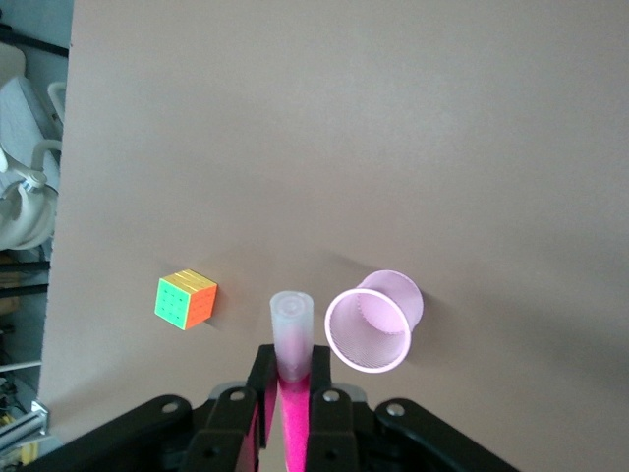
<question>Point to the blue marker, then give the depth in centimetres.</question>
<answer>I can't find the blue marker in this picture.</answer>
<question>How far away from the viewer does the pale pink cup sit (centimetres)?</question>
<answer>~47.9cm</answer>
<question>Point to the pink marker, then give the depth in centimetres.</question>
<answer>(292, 338), 14.3cm</answer>
